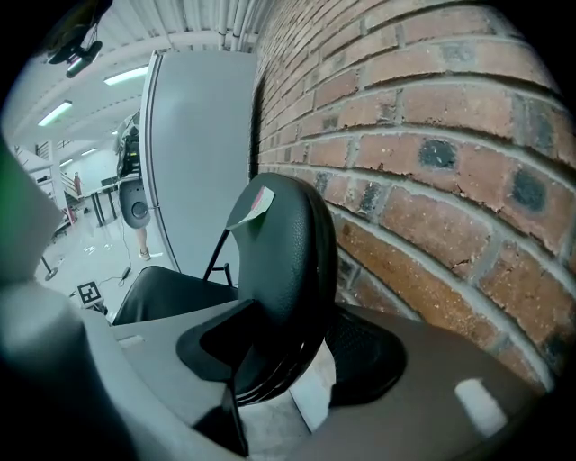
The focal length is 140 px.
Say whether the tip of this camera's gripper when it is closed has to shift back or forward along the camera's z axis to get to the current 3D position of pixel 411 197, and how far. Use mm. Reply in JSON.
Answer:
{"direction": "back", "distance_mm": 23}

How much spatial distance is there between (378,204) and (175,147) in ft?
2.561

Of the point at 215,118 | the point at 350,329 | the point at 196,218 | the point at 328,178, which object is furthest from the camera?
the point at 196,218

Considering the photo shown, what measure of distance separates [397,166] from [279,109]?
390mm

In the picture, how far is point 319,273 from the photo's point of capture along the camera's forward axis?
8.4cm

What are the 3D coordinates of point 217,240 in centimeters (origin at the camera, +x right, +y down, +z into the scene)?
(-41.2, 3.8, 73.5)

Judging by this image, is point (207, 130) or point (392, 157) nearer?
point (392, 157)

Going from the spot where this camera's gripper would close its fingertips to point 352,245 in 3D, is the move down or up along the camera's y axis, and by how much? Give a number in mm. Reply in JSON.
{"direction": "up", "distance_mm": 40}

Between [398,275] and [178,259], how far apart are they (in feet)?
3.153

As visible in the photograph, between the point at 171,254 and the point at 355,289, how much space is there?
91.9 centimetres

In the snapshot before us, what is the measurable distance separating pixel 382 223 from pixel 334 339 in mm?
108

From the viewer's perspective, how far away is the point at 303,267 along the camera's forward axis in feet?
0.277

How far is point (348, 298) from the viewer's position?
0.510 feet

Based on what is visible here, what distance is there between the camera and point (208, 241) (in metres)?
0.714

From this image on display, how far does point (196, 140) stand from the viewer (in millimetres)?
477

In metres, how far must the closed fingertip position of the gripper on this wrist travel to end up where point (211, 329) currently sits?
0.059

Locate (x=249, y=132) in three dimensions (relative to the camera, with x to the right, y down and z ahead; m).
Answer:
(-0.188, -0.493, 0.559)

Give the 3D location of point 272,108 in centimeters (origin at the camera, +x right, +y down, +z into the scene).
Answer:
(-5.6, -43.0, 36.6)

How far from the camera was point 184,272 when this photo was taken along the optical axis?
28.68 inches

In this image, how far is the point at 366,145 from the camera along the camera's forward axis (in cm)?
11.2

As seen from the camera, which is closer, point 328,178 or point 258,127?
point 328,178

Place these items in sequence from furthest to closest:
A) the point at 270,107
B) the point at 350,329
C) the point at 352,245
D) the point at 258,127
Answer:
the point at 258,127 → the point at 270,107 → the point at 352,245 → the point at 350,329

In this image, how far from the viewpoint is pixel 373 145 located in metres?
0.106

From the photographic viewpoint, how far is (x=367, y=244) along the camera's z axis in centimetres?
13.0

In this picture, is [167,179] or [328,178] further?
[167,179]

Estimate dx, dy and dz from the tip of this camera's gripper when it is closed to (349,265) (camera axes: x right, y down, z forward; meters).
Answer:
(0.081, -0.016, 0.048)
